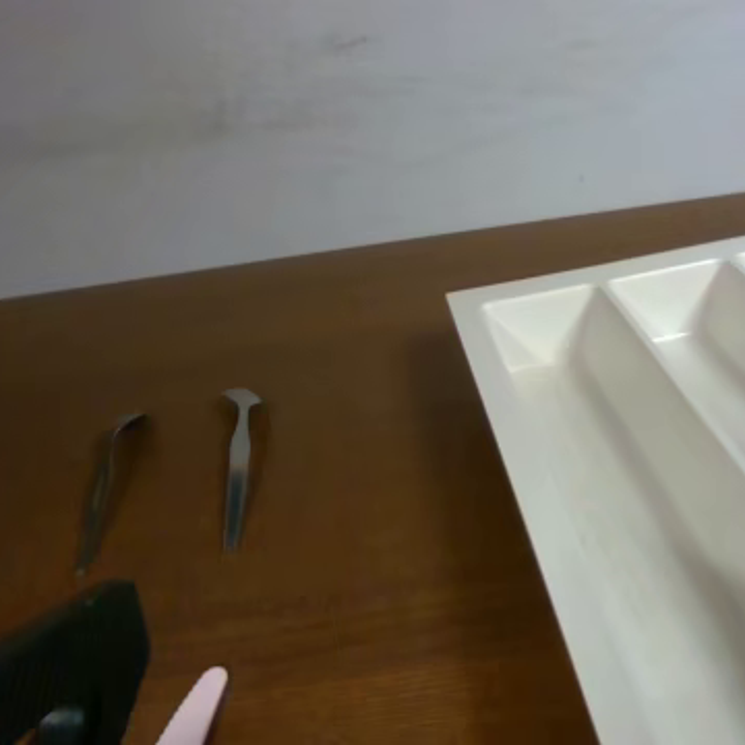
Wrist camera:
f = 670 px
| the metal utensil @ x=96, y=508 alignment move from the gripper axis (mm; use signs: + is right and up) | -200, -150 |
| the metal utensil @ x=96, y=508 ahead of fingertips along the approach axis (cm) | 22 |
